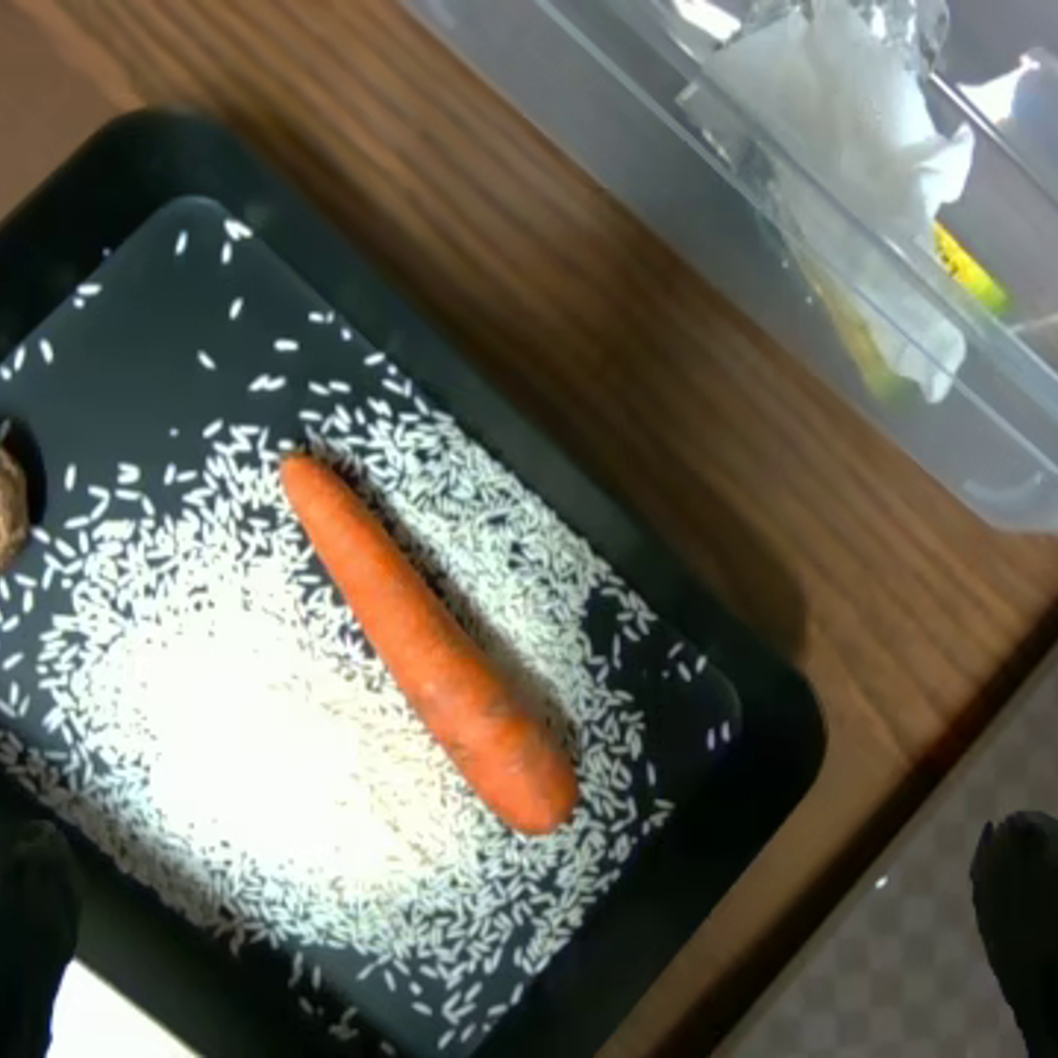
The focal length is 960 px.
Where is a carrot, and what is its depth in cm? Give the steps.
Pixel: (486, 730)
Edges: (284, 458), (559, 825)
Size in pixels = √((559 - 284)² + (825 - 458)²) = 459 px
Physical size ≈ 13.6 cm
Depth = focal length × physical size / size in pixels = 960 × 13.6 / 459 = 28.4 cm
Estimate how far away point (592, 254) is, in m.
0.318
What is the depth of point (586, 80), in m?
0.269
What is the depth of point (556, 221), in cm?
31.5
